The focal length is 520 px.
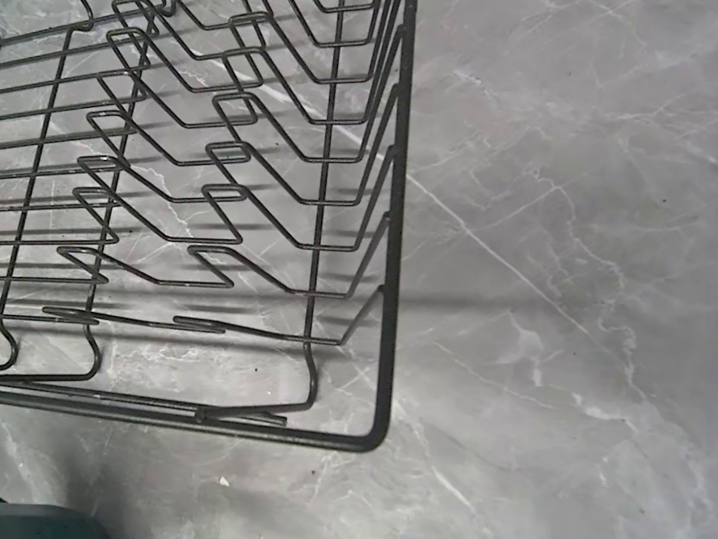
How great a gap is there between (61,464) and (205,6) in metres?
0.331

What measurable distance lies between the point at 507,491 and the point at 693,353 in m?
0.100

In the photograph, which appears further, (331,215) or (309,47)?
(309,47)

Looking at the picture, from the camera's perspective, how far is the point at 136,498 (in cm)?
29.0

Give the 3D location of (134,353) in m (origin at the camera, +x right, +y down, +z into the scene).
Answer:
(-0.145, 0.051, 0.318)

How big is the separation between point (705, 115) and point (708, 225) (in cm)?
5.6

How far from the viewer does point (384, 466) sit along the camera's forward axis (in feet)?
0.898

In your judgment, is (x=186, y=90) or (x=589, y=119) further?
(x=186, y=90)

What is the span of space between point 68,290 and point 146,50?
0.618 feet

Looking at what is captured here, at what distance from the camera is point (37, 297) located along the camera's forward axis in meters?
0.345

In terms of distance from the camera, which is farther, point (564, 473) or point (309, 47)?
point (309, 47)

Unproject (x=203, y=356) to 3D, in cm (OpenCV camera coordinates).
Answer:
(-9.6, 5.1, 30.9)

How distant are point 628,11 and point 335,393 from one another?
256mm

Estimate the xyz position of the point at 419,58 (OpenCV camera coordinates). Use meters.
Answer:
(0.034, -0.123, 0.346)

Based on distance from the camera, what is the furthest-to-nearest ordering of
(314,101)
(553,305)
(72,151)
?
(72,151), (314,101), (553,305)

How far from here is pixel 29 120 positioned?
402mm

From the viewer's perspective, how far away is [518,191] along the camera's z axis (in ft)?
1.008

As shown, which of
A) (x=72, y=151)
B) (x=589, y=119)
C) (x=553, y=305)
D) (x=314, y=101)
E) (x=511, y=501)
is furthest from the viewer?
(x=72, y=151)

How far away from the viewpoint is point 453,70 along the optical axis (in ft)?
1.111

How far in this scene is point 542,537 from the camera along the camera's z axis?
0.832 feet

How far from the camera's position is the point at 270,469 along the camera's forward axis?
28.3 centimetres

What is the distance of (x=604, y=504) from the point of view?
0.255m

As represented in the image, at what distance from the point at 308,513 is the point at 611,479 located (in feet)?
0.462
